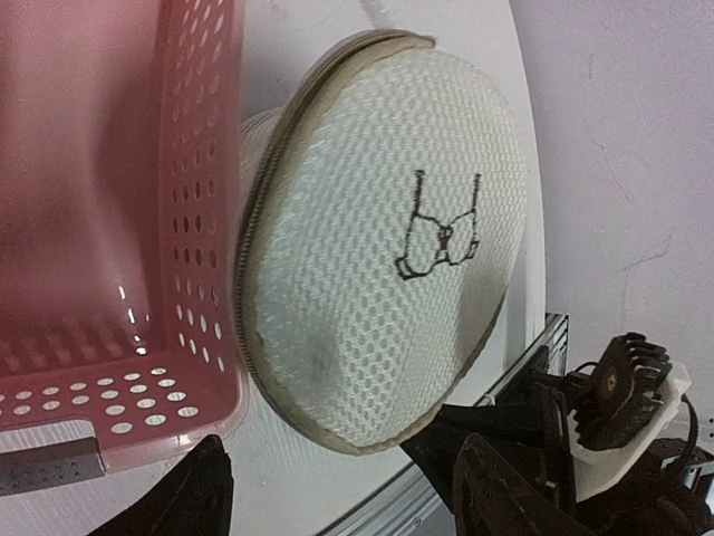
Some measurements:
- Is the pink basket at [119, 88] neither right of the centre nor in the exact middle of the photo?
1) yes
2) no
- 1)
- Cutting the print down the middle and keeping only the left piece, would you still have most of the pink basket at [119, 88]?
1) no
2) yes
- 2)
